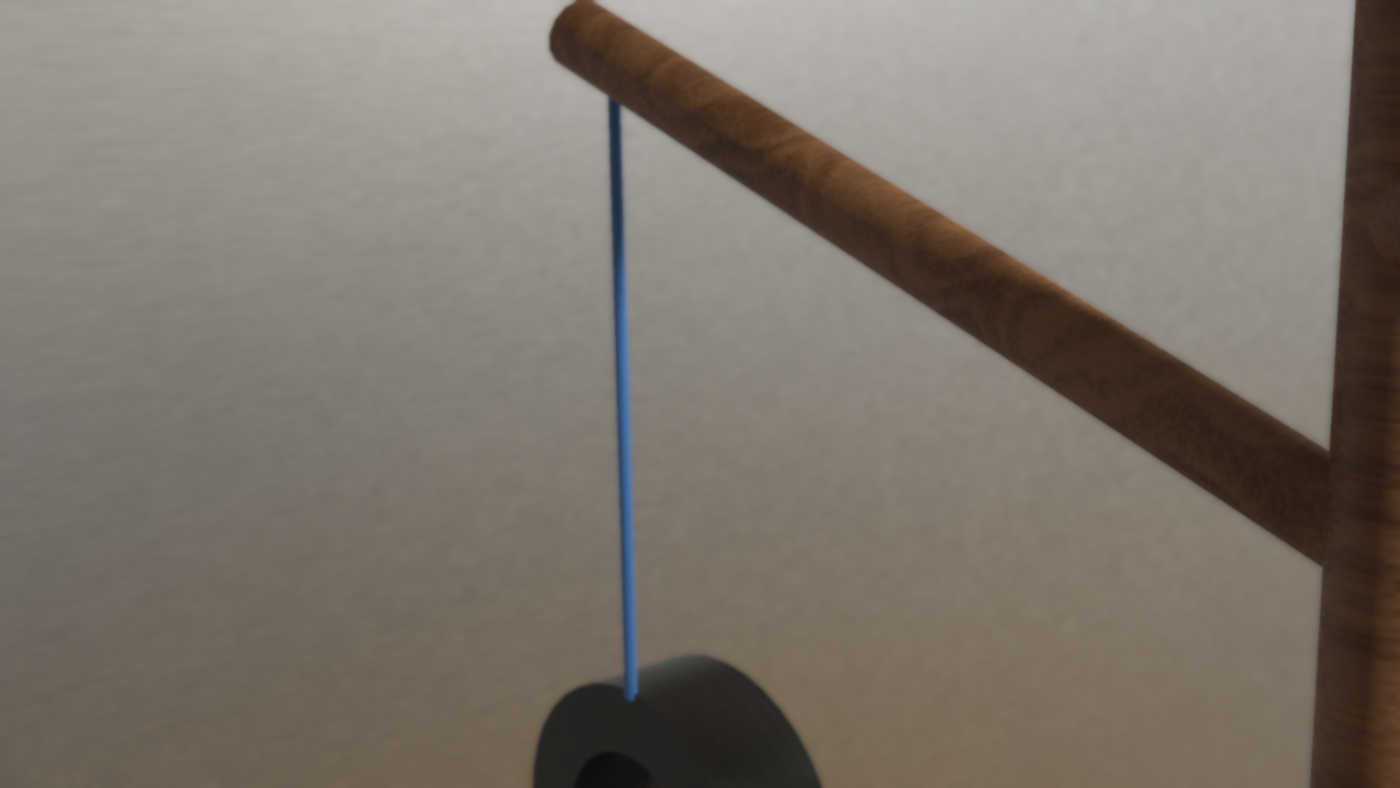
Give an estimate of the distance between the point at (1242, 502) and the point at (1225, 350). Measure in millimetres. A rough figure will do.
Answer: 971
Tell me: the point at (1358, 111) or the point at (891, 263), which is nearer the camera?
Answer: point at (1358, 111)
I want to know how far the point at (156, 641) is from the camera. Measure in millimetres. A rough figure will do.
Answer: 559
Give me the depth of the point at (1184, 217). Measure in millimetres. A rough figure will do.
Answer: 1060
